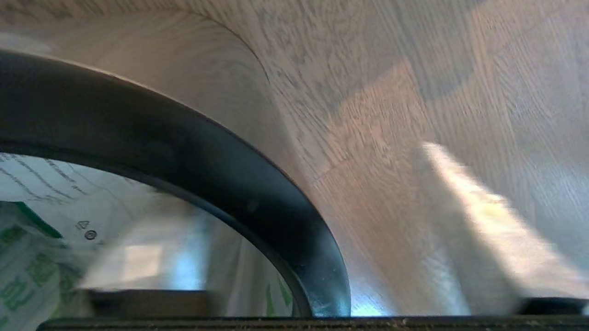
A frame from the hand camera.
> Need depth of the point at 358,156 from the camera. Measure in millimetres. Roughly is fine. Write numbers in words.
Four hundred eighty-eight millimetres
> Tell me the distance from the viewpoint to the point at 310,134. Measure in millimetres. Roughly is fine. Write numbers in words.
Four hundred fifty-two millimetres
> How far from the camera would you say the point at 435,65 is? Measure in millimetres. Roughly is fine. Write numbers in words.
Four hundred fifty-one millimetres
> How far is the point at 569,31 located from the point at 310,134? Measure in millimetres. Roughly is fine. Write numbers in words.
Four hundred forty-six millimetres
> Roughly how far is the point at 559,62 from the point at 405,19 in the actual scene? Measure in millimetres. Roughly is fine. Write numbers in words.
Two hundred ninety-six millimetres
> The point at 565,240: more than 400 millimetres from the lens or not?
Yes
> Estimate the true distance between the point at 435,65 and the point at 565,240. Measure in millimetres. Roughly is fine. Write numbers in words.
Six hundred ten millimetres
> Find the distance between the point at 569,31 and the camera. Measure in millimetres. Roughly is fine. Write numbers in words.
Four hundred sixty-seven millimetres
